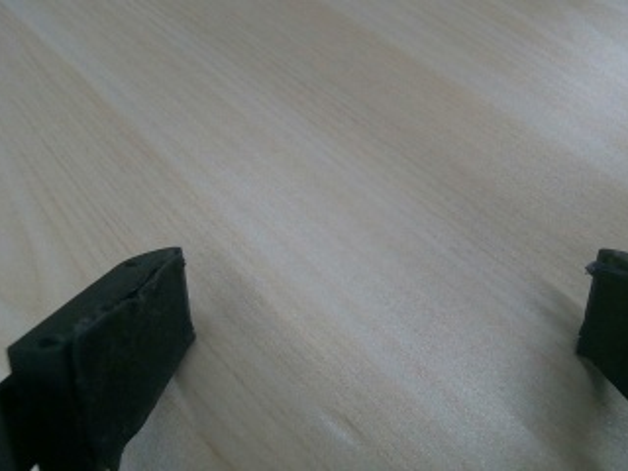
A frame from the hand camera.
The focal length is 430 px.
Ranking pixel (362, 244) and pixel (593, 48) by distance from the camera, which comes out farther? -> pixel (593, 48)
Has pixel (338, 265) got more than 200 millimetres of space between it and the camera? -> No
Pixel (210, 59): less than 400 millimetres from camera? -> Yes
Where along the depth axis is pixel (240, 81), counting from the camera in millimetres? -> 139
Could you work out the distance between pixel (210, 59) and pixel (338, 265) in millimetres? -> 86
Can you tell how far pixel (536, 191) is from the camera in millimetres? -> 113
